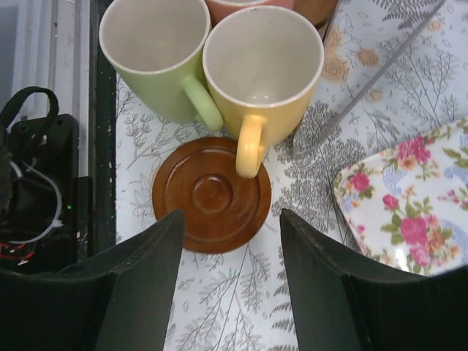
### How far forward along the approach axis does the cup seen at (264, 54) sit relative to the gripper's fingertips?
14.5 cm ahead.

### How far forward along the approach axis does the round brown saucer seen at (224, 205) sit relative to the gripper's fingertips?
6.9 cm ahead.

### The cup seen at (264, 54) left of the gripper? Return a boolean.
False

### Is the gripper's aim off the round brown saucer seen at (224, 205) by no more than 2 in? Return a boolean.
False

